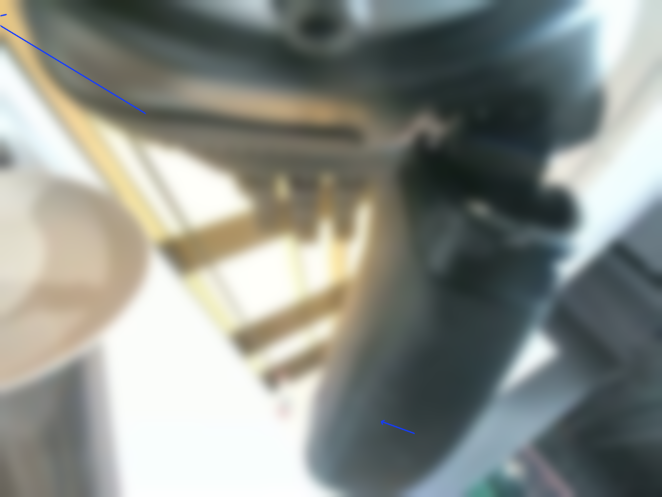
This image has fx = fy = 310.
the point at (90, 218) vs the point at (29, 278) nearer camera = the point at (29, 278)
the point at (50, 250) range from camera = 25 cm
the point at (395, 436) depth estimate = 8 cm
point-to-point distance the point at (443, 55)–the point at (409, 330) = 5 cm
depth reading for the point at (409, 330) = 6 cm
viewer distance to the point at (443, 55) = 4 cm
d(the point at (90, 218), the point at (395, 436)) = 32 cm
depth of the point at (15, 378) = 17 cm
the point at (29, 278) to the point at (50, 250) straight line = 3 cm
